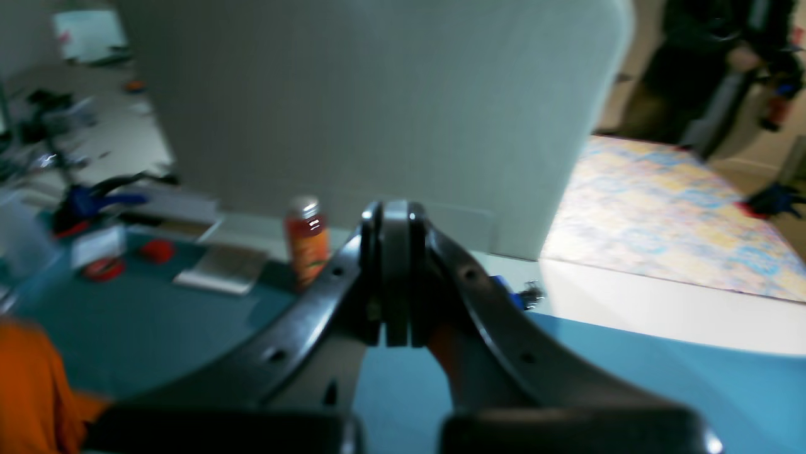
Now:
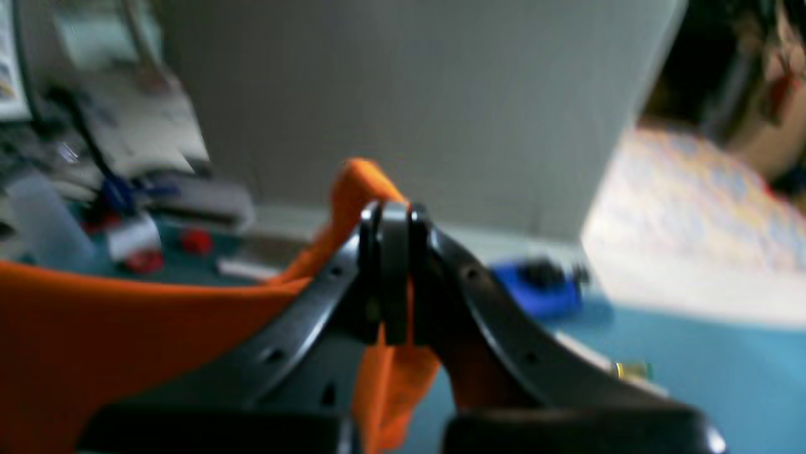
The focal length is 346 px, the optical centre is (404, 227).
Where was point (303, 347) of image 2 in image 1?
on the gripper
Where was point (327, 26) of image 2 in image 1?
[282, 45]
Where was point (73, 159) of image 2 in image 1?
[45, 164]
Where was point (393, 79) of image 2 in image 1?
[348, 97]
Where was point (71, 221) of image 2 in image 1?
[37, 229]
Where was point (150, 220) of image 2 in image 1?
[115, 227]
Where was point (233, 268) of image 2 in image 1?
[191, 278]
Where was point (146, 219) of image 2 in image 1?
[111, 227]
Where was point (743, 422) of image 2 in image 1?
hidden
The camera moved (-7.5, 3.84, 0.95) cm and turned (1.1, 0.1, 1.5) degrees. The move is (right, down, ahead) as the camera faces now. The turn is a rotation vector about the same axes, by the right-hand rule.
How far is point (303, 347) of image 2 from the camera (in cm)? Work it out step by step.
Same point in image 1: it moves with the camera, so can't triangulate
Depth by eye ≈ 6.1 cm
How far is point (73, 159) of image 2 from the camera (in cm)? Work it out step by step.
Same point in image 1: (45, 164)
Lens distortion: small
Without the rotation = (45, 164) rotated by (-1.1, -0.1, -1.5) degrees = (43, 180)
Disparity in x = 43 - 73 = -30 px
Pixels from centre = 43 - 404 = -361 px
Depth = (focal length × move right - pixels from centre × move ahead) / disparity = (346 × (-7.5) - (-361) × 0.95) / (-30) = (-2595 - (-342.95)) / (-30) = -2252.05 / (-30) = 75.1 cm
